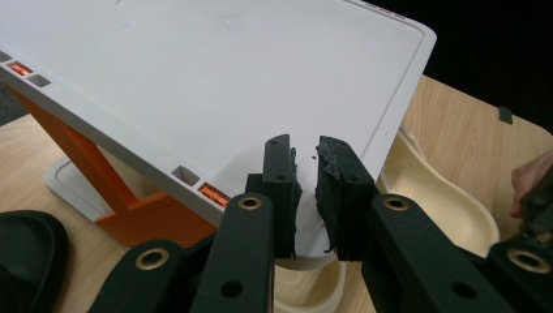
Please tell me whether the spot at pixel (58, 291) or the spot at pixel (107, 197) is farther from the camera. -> spot at pixel (58, 291)
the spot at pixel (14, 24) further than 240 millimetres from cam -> No.
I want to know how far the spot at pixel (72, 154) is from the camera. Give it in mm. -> 150
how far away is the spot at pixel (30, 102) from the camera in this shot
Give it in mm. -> 137
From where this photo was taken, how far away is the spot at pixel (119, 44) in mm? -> 156
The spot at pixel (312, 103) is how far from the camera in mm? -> 150
